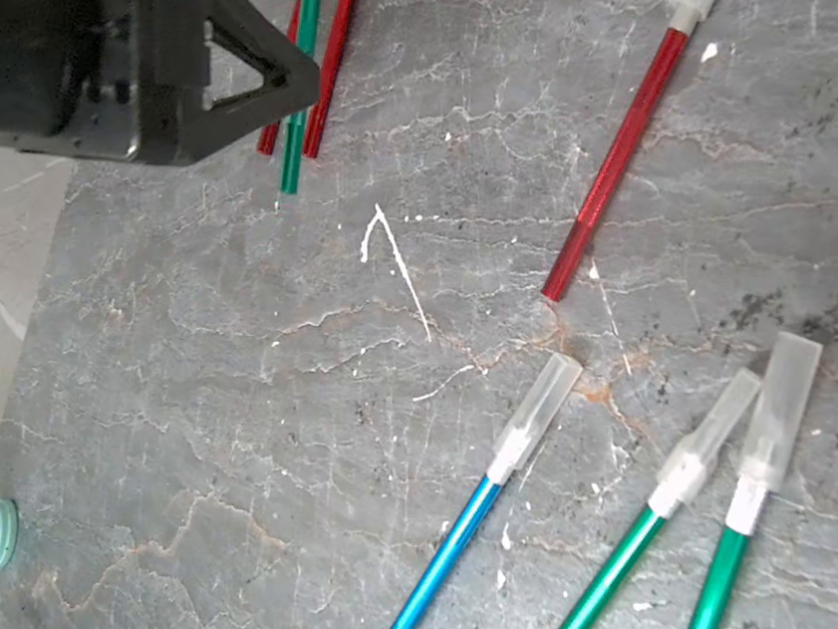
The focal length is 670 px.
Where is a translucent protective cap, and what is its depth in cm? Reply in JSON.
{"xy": [550, 390], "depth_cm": 22.8}
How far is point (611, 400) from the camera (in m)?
0.222
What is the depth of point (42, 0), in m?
0.177
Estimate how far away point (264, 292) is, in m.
0.341
